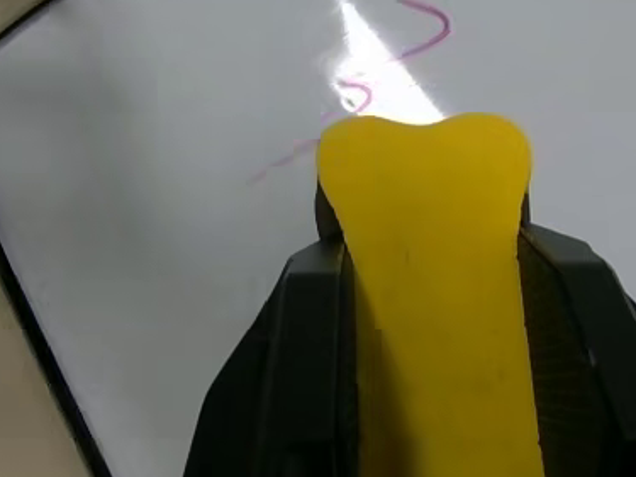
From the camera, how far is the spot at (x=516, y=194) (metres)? 0.101 metres
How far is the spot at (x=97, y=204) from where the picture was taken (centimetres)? 19.0 centimetres
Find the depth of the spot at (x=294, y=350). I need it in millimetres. 71 millimetres
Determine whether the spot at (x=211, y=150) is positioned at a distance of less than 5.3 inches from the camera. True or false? false
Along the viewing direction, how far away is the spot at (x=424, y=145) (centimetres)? 10.4 centimetres
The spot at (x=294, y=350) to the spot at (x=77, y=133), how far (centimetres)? 14.9 centimetres
